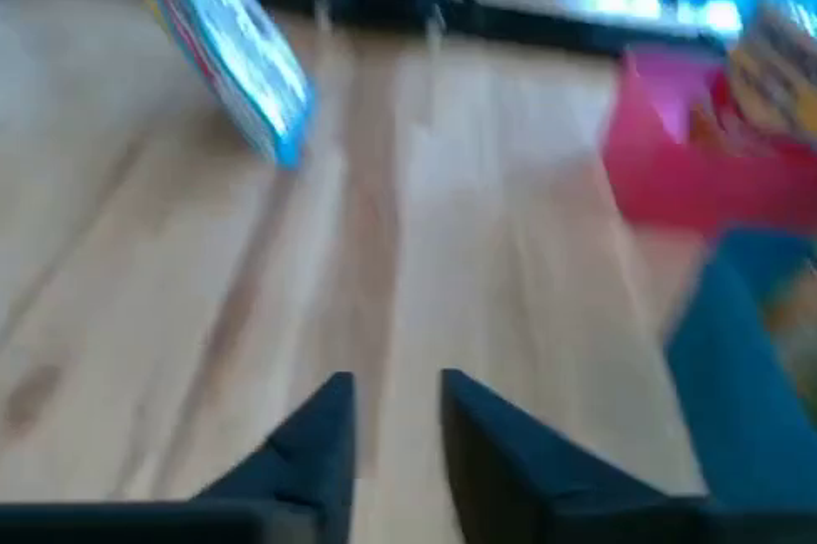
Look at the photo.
With zero at the image's left edge, would a horizontal ruler reading at the yellow-printed packet located at 797,69 exceed one at the silvery-blue noodle packet located at 236,69?
[A] yes [B] no
A
Suppose a robot drags the yellow-printed packet located at 797,69 a little to the left. Relative to the image, is that away from the centre or toward the centre?
[A] toward the centre [B] away from the centre
A
Could a small leftward step, from the camera's view, help line the gripper up with the silvery-blue noodle packet located at 236,69?
[A] yes [B] no
A
